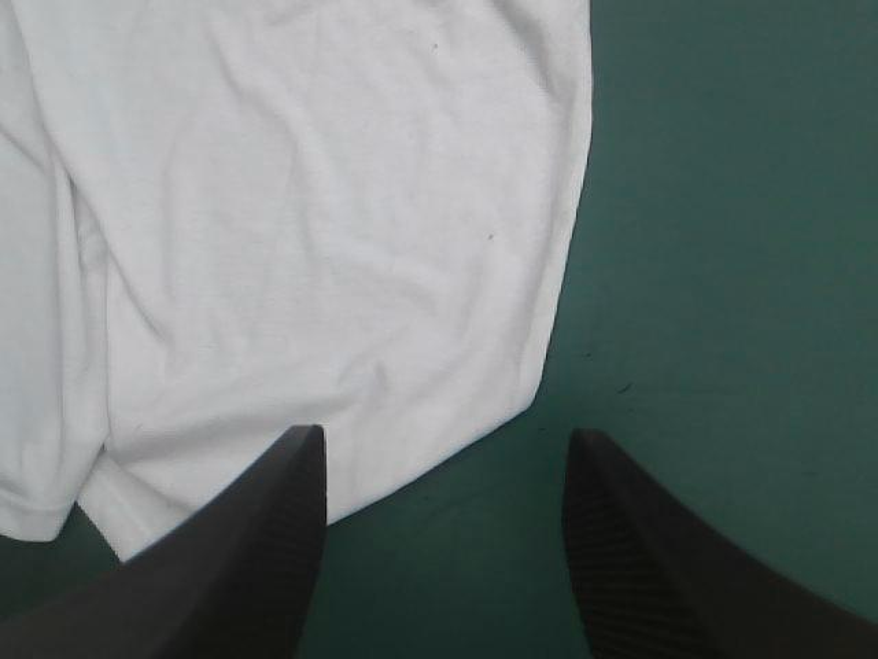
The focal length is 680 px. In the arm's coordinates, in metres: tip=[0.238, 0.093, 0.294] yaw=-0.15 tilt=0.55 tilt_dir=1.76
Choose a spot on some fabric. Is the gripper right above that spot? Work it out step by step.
Fabric: at (284, 212)
Where the gripper would land: (522, 430)
Gap right in the picture ≈ -0.126 m
Gap up in the picture ≈ 0.112 m
Picture right, in the arm's axes = (cos(yaw), sin(yaw)) = (cos(-0.15), sin(-0.15)) = (0.989, -0.149)
Picture up, in the arm's axes = (-sin(yaw), cos(yaw)) = (0.149, 0.989)
Move = gap right * picture right + gap up * picture up = -0.126 * (0.989, -0.149) + 0.112 * (0.149, 0.989) = (-0.108, 0.130) m
New position = tip + move = (0.238, 0.093) + (-0.108, 0.130) = (0.130, 0.223) m
Length of the move = sqrt((-0.108)^2 + 0.130^2) = 0.169 m
Lined up (within 0.02 m)? 0.169 >= 0.02, so no
